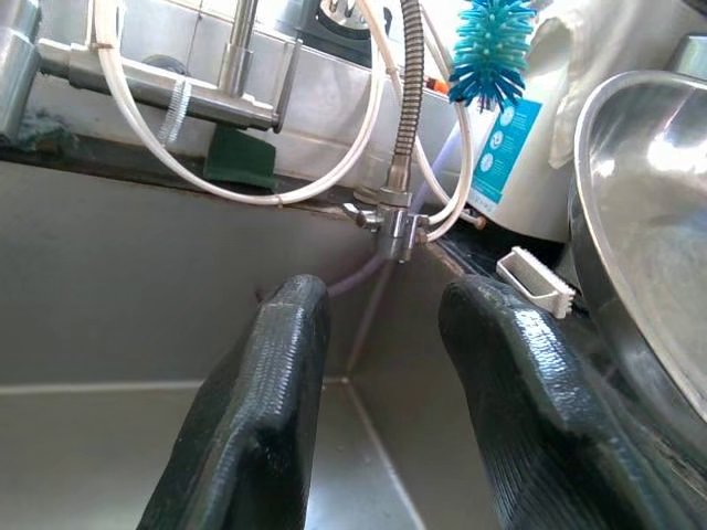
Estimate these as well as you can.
| point <170, 43> depth value | 371mm |
| point <394, 161> depth from viewpoint | 320mm |
| further back: point <376, 320> or point <151, 310> | point <376, 320> |
| lens-to-point <97, 91> distance | 328mm |
| depth of point <149, 347> | 439mm |
| depth of point <344, 272> | 482mm |
